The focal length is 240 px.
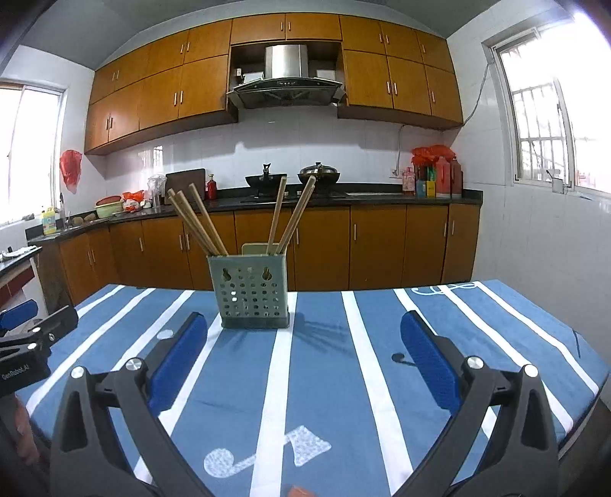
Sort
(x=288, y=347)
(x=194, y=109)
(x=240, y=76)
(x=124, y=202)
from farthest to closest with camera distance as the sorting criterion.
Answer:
(x=124, y=202) → (x=240, y=76) → (x=194, y=109) → (x=288, y=347)

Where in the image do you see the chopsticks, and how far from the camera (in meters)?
(195, 223), 0.331 meters

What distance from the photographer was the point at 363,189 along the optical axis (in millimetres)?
2044

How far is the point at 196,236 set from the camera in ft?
1.14

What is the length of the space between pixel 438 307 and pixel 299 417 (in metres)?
0.39

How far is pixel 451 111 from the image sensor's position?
59.88 inches

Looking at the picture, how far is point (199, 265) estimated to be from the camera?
1564mm

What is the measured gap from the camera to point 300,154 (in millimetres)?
1946

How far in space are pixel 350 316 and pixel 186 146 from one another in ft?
7.07

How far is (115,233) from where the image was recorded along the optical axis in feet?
4.77

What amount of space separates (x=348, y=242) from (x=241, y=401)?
1.41 m

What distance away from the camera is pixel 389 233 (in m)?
1.58

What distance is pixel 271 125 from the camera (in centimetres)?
186.5

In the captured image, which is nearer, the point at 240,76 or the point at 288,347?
the point at 288,347

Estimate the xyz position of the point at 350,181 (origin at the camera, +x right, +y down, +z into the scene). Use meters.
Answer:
(0.417, -0.610, 2.028)

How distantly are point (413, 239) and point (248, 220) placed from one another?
1181 mm

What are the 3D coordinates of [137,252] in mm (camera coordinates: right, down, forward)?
(-1311, 26, 1511)

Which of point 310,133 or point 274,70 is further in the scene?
point 310,133
